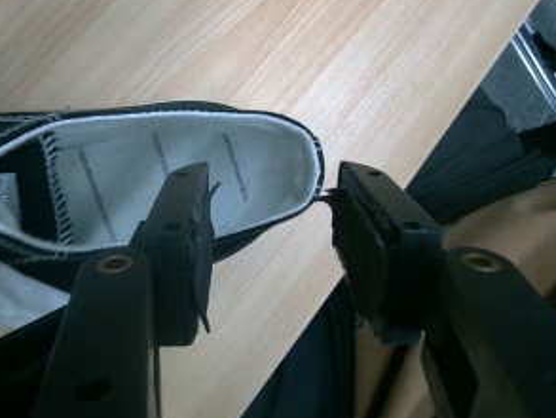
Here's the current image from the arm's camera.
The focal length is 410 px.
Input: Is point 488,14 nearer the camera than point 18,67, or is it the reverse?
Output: point 18,67
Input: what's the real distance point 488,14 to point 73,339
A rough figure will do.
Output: approx. 295 mm
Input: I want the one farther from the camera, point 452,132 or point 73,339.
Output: point 452,132
